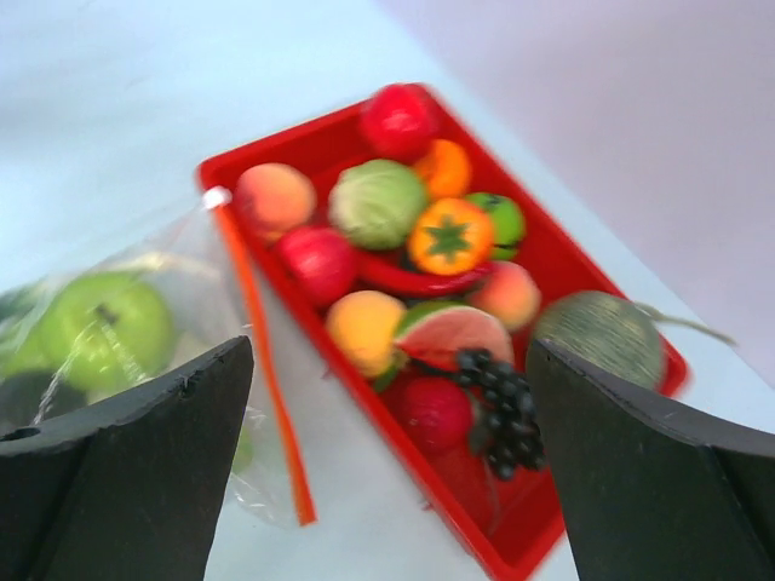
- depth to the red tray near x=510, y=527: 39.6 centimetres
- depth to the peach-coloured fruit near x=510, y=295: 44.7 centimetres
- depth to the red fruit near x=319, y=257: 41.7 centimetres
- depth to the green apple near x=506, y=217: 48.1 centimetres
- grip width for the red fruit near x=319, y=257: 5.9 centimetres
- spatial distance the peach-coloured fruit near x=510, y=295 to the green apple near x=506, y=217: 8.7 centimetres
